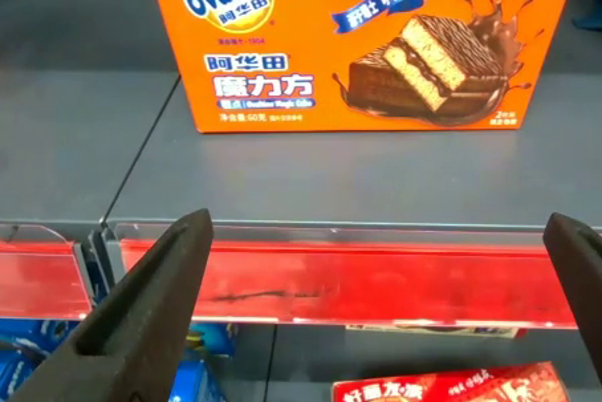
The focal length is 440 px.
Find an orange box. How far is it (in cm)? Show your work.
Pixel: (297, 65)
Edges: (179, 66), (541, 66)
Size in pixels = 541 − 179 = 362 px
Real size ≈ 17.3 cm
Distance from the camera = focal length × real size / size in pixels = 440 × 17.3 / 362 = 21.0 cm
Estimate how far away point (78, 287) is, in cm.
20.2
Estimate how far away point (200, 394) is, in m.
0.441
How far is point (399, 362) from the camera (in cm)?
56.9
